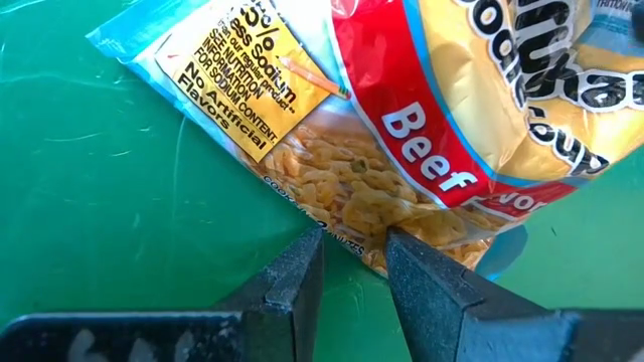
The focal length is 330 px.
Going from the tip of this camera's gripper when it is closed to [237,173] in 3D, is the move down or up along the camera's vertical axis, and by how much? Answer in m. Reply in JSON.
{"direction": "up", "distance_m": 0.022}

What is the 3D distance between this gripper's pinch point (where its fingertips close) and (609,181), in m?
0.13

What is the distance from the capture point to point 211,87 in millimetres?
79

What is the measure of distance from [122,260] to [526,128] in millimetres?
106

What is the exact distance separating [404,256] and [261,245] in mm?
42

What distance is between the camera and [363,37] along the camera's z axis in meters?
0.07

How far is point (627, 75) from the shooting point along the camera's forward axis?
0.07 meters

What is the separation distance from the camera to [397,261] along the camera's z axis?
3.55 inches

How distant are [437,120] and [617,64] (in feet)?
0.15

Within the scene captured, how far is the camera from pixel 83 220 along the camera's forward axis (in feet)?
0.27

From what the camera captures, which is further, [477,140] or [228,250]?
[228,250]

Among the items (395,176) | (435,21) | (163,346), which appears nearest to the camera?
(163,346)

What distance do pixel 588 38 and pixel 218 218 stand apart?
0.10 m

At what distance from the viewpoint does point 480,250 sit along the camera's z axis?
0.351 ft

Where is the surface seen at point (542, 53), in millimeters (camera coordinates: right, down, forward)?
(52, -32, 78)

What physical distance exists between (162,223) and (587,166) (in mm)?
109

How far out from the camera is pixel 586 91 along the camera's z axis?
78 mm

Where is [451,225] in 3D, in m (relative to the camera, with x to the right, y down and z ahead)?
(0.036, 0.012, 0.093)

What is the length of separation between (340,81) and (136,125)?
0.183 ft

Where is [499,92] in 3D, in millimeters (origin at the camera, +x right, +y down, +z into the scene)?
(37, -19, 68)

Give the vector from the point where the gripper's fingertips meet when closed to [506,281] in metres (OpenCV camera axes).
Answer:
(0.062, 0.019, 0.019)

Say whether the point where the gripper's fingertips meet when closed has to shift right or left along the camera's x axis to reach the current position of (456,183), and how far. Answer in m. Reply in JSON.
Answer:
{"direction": "right", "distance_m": 0.022}

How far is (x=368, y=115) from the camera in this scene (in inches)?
2.93

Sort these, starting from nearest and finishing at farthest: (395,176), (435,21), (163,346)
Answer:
(163,346) → (435,21) → (395,176)

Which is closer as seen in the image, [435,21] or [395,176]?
[435,21]

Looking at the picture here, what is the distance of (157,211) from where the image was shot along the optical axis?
0.09 meters
